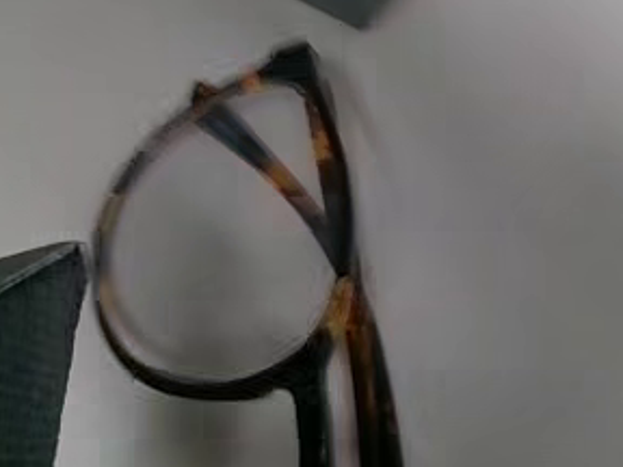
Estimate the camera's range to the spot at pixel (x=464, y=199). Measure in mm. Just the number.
155

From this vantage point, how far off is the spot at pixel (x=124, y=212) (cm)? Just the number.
14.9

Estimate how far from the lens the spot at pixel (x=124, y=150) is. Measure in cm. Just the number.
15.2

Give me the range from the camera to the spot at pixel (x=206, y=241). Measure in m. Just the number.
0.149

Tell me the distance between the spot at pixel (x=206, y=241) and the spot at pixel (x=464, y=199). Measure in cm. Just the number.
4.7

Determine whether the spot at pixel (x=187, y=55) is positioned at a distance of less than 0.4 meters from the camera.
Yes

